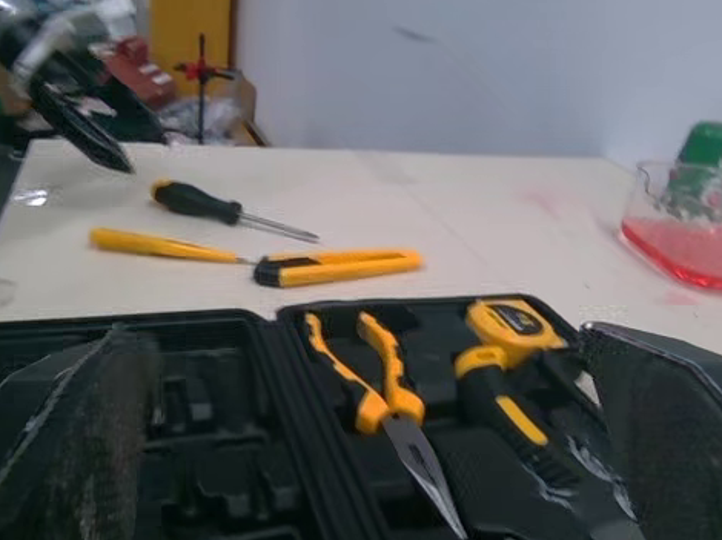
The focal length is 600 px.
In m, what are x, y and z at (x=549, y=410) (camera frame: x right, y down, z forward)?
(0.096, 0.072, 0.312)

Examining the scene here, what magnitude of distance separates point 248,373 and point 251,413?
0.03 meters

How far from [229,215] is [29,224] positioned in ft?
0.52

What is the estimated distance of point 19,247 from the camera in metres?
0.43

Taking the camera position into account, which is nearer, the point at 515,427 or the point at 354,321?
the point at 515,427

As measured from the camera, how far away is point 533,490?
0.25m

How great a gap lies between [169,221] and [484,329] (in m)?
0.29

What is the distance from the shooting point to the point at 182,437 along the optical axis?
0.27 metres

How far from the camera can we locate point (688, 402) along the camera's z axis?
7.2 cm

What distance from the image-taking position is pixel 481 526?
0.23 metres

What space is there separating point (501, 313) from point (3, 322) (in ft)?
0.93

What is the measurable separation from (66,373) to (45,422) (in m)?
0.01

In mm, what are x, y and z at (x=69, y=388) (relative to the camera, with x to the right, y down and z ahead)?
(-34, 14, 69)

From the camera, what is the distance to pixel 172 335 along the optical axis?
12.88 inches

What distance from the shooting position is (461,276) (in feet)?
1.62

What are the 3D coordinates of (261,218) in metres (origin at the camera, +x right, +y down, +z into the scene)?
(-0.090, -0.046, 0.545)

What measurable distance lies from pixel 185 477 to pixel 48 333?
124mm

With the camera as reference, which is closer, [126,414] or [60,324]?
[126,414]

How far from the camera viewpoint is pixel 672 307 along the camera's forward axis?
499 millimetres

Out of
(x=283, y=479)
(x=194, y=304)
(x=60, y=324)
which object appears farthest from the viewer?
(x=194, y=304)

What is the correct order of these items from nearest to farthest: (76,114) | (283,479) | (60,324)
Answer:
(283,479) < (60,324) < (76,114)

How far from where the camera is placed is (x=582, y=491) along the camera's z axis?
256 millimetres

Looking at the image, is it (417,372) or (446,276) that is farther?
(446,276)
